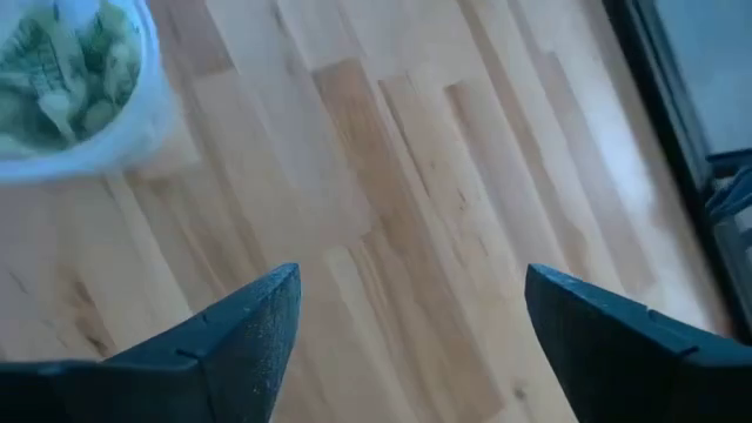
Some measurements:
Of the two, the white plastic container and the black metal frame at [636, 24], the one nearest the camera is the white plastic container.
